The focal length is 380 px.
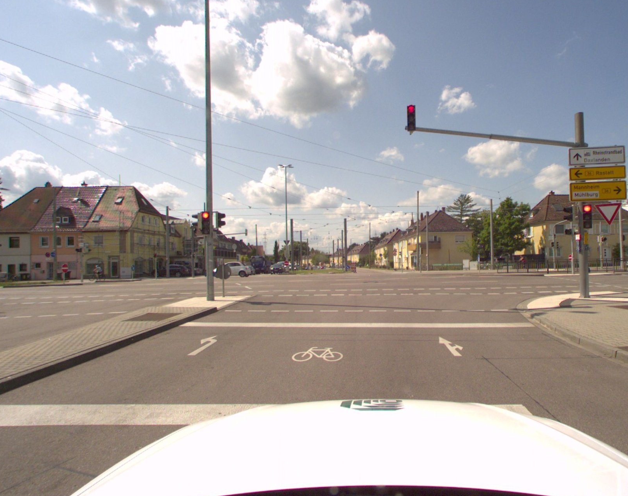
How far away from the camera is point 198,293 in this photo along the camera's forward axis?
702 inches

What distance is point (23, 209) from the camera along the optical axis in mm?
56590

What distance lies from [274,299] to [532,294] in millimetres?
9723

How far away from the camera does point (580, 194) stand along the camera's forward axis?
11593 millimetres

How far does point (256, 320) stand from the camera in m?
9.46

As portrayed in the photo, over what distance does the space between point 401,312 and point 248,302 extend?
5.60 meters

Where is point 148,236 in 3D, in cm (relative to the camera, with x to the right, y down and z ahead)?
(-2266, -151, 5719)

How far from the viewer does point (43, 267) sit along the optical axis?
53.3 m

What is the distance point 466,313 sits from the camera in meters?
9.81

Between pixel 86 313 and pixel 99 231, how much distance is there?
44782 millimetres

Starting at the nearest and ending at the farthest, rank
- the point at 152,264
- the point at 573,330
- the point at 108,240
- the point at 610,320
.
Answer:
the point at 573,330 < the point at 610,320 < the point at 108,240 < the point at 152,264

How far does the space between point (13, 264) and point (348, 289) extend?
2097 inches

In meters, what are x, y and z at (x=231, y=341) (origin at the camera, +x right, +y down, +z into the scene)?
(-1.45, 1.71, 7.23)

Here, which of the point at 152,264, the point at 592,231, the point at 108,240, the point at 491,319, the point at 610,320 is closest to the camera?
the point at 610,320

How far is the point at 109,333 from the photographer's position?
25.3 feet

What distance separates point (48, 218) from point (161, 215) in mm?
13047

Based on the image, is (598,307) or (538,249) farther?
(538,249)

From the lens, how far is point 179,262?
62.7 m

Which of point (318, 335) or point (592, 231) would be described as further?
point (592, 231)

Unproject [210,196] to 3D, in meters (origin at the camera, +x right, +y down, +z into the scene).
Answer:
(-3.56, -1.84, 14.30)

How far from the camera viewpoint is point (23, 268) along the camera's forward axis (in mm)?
53986

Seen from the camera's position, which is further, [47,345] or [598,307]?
[598,307]

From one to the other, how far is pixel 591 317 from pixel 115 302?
1591 cm
